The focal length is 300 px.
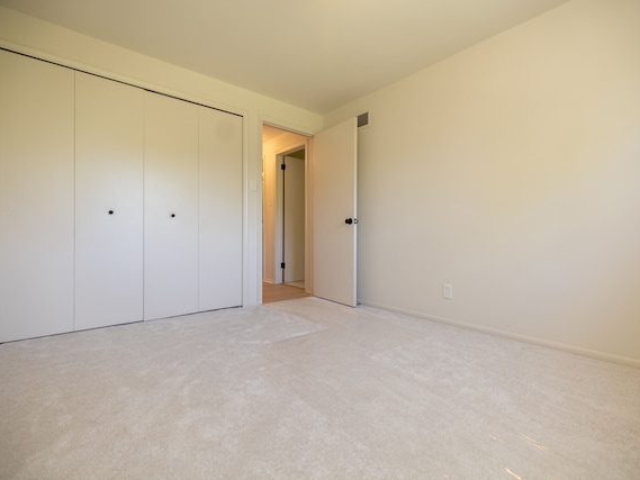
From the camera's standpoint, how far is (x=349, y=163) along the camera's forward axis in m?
3.36

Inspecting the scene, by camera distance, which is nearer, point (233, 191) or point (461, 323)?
point (461, 323)

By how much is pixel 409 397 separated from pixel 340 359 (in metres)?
0.56

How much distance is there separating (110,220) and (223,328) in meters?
1.29

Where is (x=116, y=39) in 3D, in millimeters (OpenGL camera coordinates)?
(-1624, 1603, -2477)

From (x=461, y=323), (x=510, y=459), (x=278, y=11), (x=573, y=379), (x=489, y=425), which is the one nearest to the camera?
(x=510, y=459)

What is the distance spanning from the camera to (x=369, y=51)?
8.32 feet

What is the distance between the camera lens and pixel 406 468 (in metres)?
1.01

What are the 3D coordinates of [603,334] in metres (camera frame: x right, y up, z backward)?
(1.79, -0.60, -1.86)

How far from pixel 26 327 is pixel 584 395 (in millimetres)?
3510

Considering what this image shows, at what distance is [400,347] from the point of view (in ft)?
6.93

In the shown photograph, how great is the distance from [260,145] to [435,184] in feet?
6.23

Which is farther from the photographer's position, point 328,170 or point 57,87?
point 328,170

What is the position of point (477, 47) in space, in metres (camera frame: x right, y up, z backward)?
(1.28, 1.56, -2.42)

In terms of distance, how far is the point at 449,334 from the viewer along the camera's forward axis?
239 cm

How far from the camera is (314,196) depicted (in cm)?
391

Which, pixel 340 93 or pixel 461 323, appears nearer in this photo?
pixel 461 323

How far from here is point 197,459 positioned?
1.06 metres

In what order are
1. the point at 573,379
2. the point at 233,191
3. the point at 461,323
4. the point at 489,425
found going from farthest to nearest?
the point at 233,191
the point at 461,323
the point at 573,379
the point at 489,425

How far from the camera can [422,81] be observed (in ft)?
9.30

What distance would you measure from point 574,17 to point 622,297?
6.00 ft

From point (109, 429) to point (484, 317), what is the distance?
248 centimetres

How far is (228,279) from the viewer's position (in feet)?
10.7
